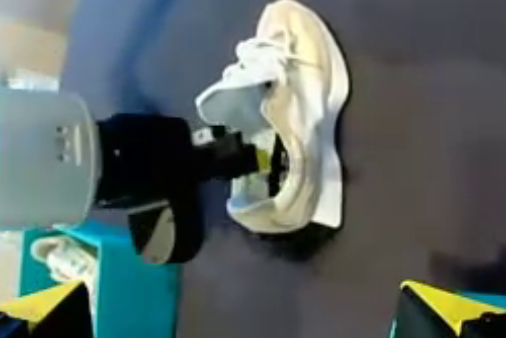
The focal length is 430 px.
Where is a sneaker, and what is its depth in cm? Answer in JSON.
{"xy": [282, 96], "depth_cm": 42.4}
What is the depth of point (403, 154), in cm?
42.2
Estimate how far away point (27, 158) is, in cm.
22.9
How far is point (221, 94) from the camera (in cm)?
41.8
